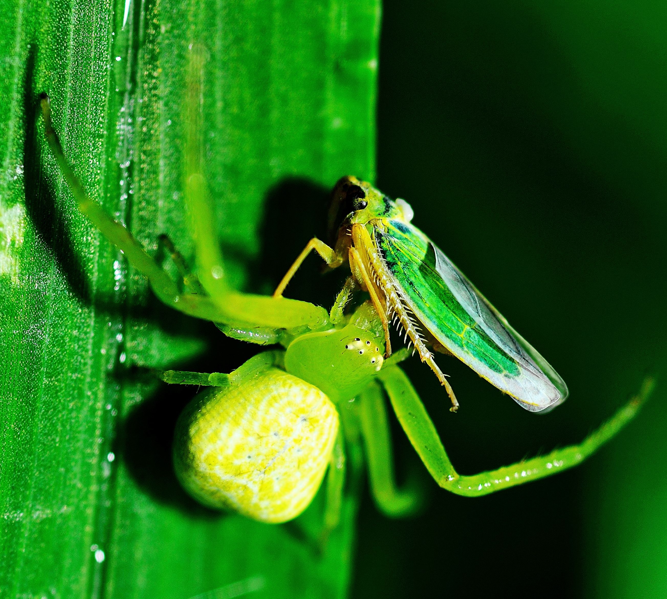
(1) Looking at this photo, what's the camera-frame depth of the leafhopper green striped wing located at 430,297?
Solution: 16 mm.
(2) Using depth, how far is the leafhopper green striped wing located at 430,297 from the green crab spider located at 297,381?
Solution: 3 mm.
